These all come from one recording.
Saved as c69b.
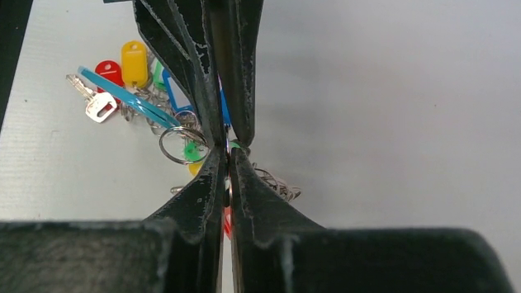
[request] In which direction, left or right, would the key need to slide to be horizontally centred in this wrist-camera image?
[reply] right
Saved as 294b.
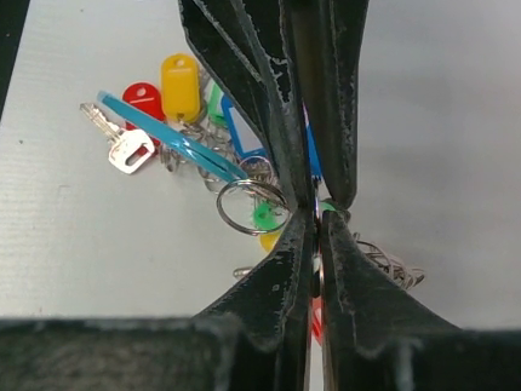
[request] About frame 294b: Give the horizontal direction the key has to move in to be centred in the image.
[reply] right
